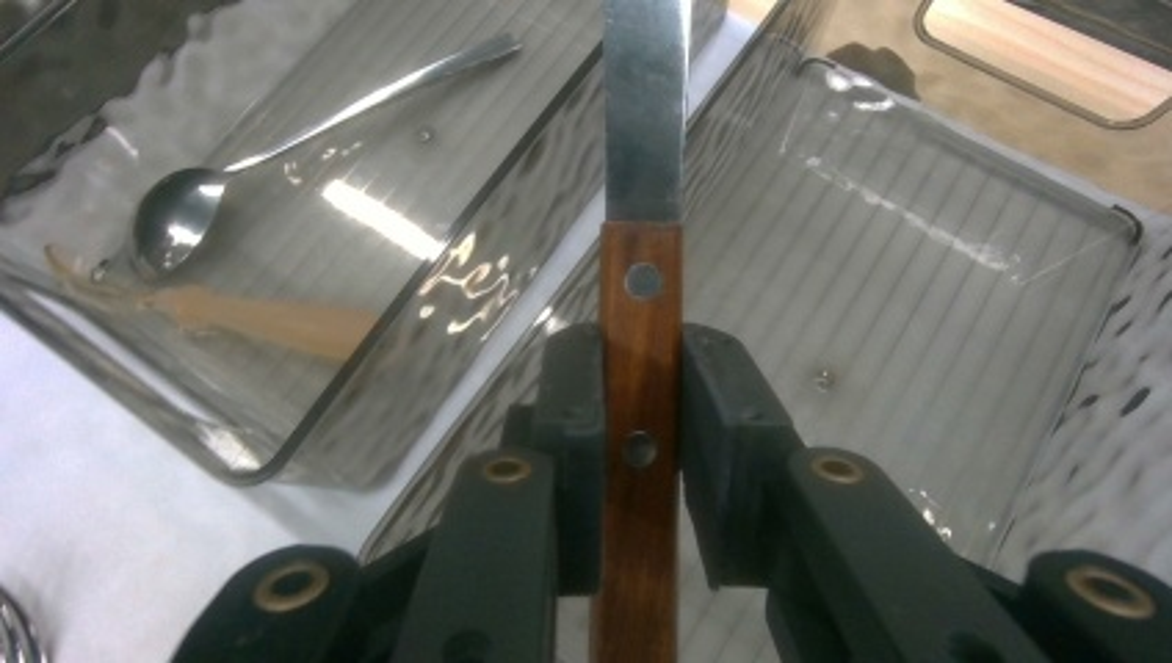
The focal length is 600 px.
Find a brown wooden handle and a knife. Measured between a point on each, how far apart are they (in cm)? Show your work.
Brown wooden handle: at (631, 622), depth ~ 8.6 cm
Knife: at (645, 34), depth ~ 8.2 cm
Gap across the image ~ 8.3 cm
Depth gap = 8.6 - 8.2 = 0.4 cm
Distance = sqrt(gap across the image**2 + depth gap**2) = sqrt(8.3**2 + 0.4**2) = 8.3 cm
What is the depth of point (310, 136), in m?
0.251
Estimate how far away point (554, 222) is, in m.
0.217
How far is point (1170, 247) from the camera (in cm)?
21.6
